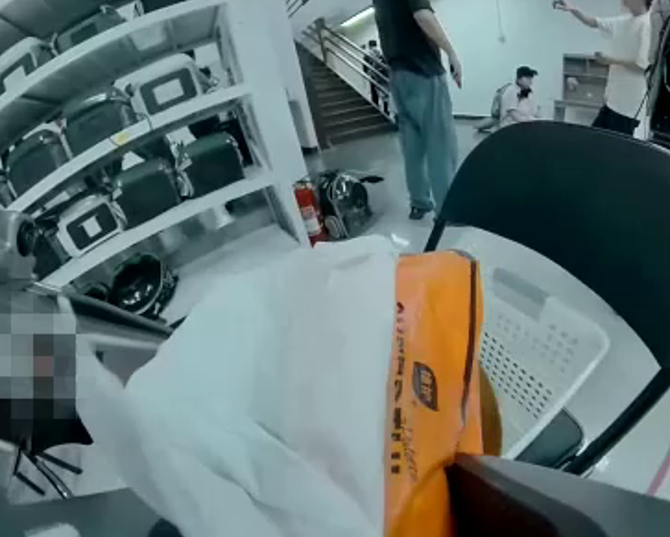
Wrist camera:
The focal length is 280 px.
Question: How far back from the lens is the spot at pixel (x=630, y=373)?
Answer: Roughly 61 cm from the viewpoint.

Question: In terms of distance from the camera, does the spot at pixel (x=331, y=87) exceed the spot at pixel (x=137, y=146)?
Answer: yes

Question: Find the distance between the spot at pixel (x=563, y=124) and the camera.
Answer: Looks like 29 cm.

